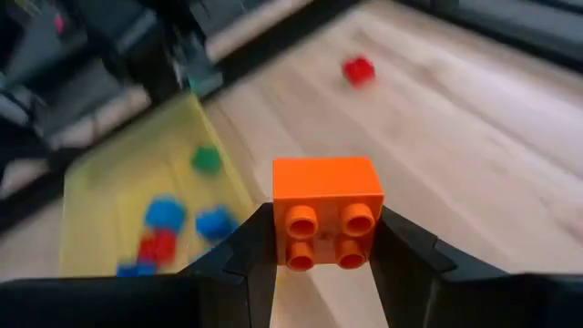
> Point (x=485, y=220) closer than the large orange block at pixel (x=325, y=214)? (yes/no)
No.
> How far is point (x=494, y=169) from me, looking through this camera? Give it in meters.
0.262 m.
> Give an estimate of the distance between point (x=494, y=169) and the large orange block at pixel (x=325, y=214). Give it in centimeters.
24.3 cm.
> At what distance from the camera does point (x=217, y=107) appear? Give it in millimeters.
458 mm.
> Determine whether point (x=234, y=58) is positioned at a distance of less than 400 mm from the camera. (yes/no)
No.
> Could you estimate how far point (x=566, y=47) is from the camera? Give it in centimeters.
29.6 cm.
